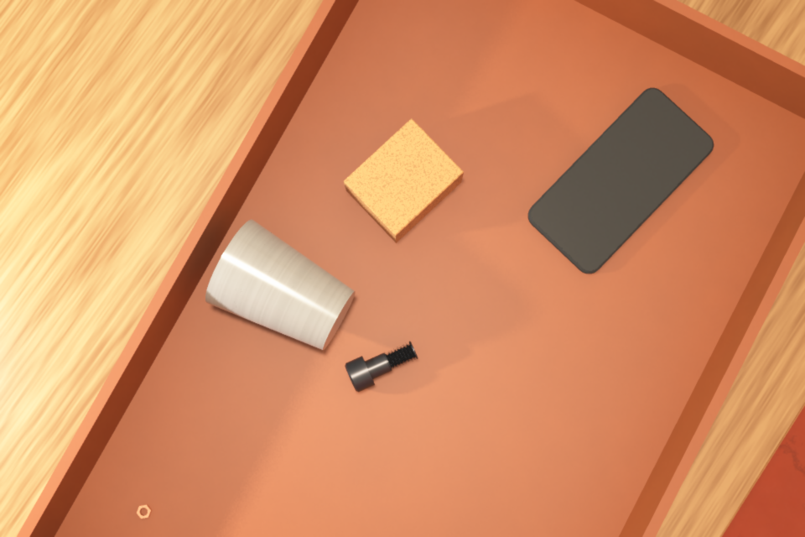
Range to the box at (403, 180) (inches)?

34.6 inches.

What is the Euclidean distance between the bolt at (376, 366) and the phone at (620, 180) (inches)?

9.6 inches.

the depth at the spot at (557, 358) (inches)?

35.5 inches.

What is the distance between the box at (403, 180) and the cup at (278, 287), measured point to point (inches)?

5.0 inches.

